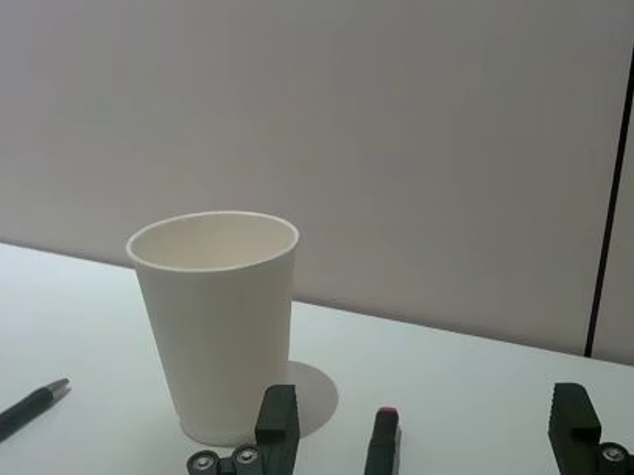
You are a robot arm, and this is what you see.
Input: Tell me if point (120,211) is beyond 40 centimetres from the camera.
Output: yes
Input: For my depth test, please say which of point (612,424) and point (452,117) is the farther object. Reply in plain English.
Output: Point (452,117) is farther.
Input: Which is nearest the camera out of point (142,119) and point (192,399)? Reply in plain English.
Output: The nearer one is point (192,399).
Input: the depth at point (125,63)? No need to be exact. Reply in plain English.
Output: About 51 centimetres from the camera.
Input: Is point (514,271) at less than 90 centimetres from the camera?
Output: yes
